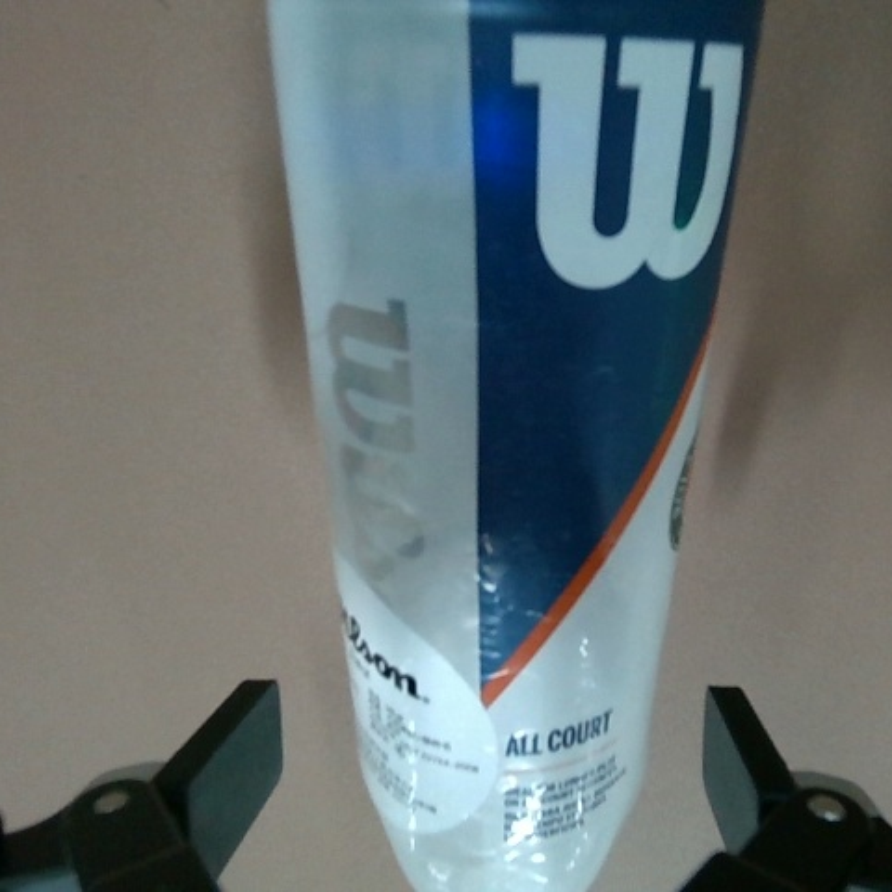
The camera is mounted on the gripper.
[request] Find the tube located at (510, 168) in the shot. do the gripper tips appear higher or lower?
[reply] lower
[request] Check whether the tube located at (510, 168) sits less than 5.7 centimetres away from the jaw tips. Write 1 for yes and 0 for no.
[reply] 0
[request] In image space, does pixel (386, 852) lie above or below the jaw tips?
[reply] below
